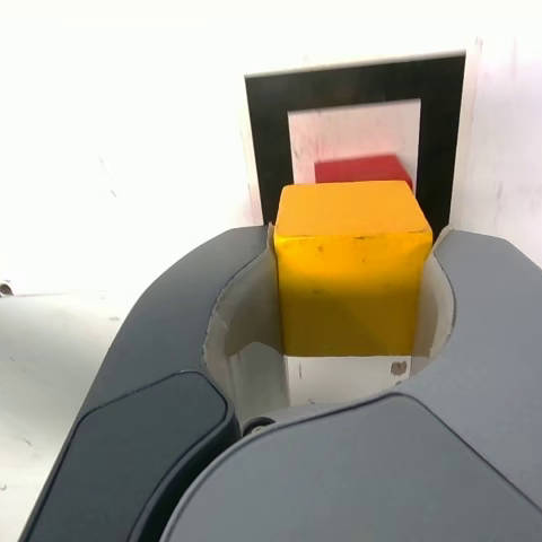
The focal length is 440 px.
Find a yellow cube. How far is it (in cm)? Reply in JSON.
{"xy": [352, 242], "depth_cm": 10.7}
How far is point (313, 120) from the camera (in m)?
0.207
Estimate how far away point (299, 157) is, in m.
0.217
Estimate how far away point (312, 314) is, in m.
0.116
